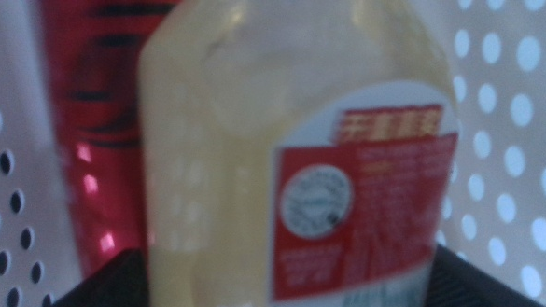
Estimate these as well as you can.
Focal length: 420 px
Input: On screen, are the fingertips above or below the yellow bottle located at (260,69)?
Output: Below.
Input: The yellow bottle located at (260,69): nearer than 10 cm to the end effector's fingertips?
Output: Yes.
